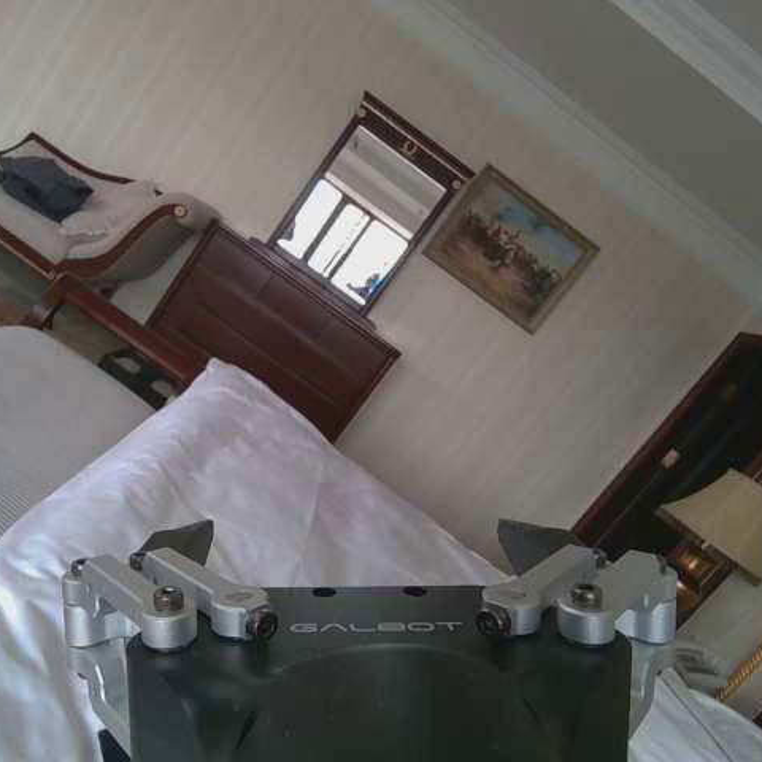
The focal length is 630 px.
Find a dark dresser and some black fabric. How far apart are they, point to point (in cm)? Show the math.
Dark dresser: at (242, 305), depth ≈ 315.9 cm
Black fabric: at (37, 181), depth ≈ 296.9 cm
Gap across the image ≈ 111.3 cm
Depth gap = 315.9 − 296.9 = 19.0 cm
Distance = √(gap across the image² + depth gap²) = √(111.3² + 19.0²) = 112.9 cm
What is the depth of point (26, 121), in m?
3.46
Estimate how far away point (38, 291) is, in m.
3.20
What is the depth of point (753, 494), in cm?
236.1
